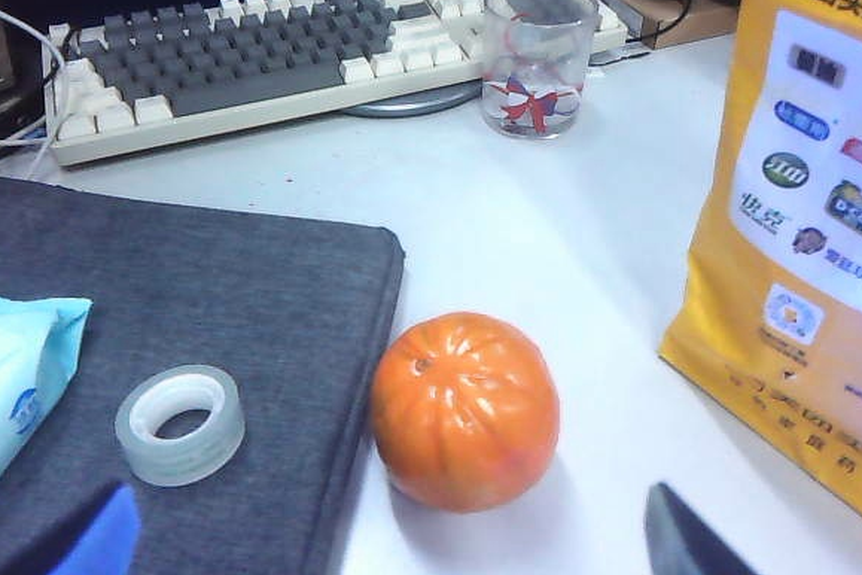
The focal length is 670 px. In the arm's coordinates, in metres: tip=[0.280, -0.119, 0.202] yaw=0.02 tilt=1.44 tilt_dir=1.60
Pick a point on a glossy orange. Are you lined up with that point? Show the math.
Glossy orange: pixel (463, 401)
Spot straight below the gripper: below the image
Error right in the image ≈ 0.007 m
Error up in the image ≈ 0.106 m
Image right, in the arm's axes = (cos(yaw), sin(yaw)) = (cos(0.02), sin(0.02)) = (1.000, 0.020)
Image up, in the arm's axes = (-sin(yaw), cos(yaw)) = (-0.020, 1.000)
Move = error right · image right + error up · image up = 0.007 · (1.000, 0.020) + 0.106 · (-0.020, 1.000) = (0.005, 0.106) m
Goal = tip + move = (0.280, -0.119) + (0.005, 0.106) = (0.285, -0.013) m
Distance to move = √(0.005² + 0.106²) = 0.106 m
Lined up (within 0.02 m)? 0.106 ≥ 0.02, so no
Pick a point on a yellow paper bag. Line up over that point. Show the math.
Yellow paper bag: pixel (794, 323)
Spot straight below the gripper: below the image
Error right in the image ≈ 0.130 m
Error up in the image ≈ 0.126 m
Image right, in the arm's axes = (cos(yaw), sin(yaw)) = (cos(0.02), sin(0.02)) = (1.000, 0.020)
Image up, in the arm's axes = (-sin(yaw), cos(yaw)) = (-0.020, 1.000)
Move = error right · image right + error up · image up = 0.130 · (1.000, 0.020) + 0.126 · (-0.020, 1.000) = (0.127, 0.129) m
Goal = tip + move = (0.280, -0.119) + (0.127, 0.129) = (0.407, 0.010) m
Distance to move = √(0.127² + 0.129²) = 0.181 m
Lined up to begin with (within 0.02 m)? 0.181 ≥ 0.02, so no
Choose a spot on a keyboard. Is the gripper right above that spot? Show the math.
Keyboard: pixel (165, 76)
Spot straight below the gripper: below the image
Error right in the image ≈ -0.202 m
Error up in the image ≈ 0.387 m
Image right, in the arm's axes = (cos(yaw), sin(yaw)) = (cos(0.02), sin(0.02)) = (1.000, 0.020)
Image up, in the arm's axes = (-sin(yaw), cos(yaw)) = (-0.020, 1.000)
Move = error right · image right + error up · image up = -0.202 · (1.000, 0.020) + 0.387 · (-0.020, 1.000) = (-0.210, 0.383) m
Goal = tip + move = (0.280, -0.119) + (-0.210, 0.383) = (0.070, 0.264) m
Distance to move = √((-0.210)² + 0.383²) = 0.437 m
Lined up (within 0.02 m)? 0.437 ≥ 0.02, so no
